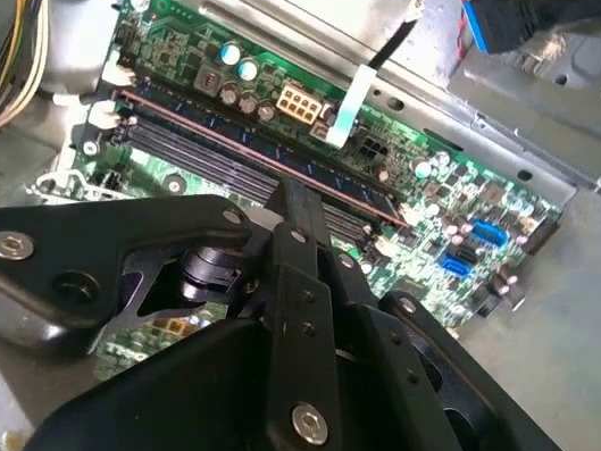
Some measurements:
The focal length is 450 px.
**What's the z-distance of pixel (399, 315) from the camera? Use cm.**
11.4

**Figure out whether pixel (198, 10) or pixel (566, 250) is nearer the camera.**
pixel (198, 10)

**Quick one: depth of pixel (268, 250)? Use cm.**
11.3

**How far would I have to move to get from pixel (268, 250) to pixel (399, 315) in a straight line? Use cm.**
3.6

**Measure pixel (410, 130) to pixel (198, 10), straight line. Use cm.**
11.2

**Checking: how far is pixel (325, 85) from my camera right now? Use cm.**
20.6

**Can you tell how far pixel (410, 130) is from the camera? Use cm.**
22.0

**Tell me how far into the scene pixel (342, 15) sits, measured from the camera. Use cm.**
20.6

